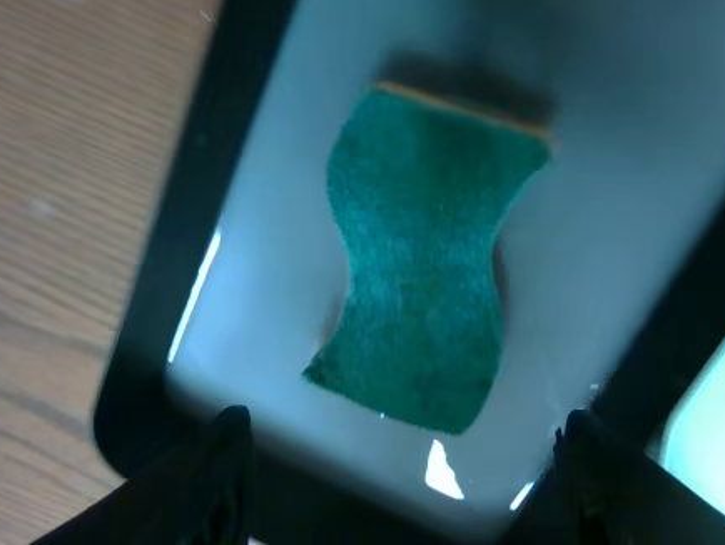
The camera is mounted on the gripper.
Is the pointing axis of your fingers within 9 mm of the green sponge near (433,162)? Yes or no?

No.

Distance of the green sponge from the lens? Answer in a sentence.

From the lens, the green sponge is about 177 mm away.

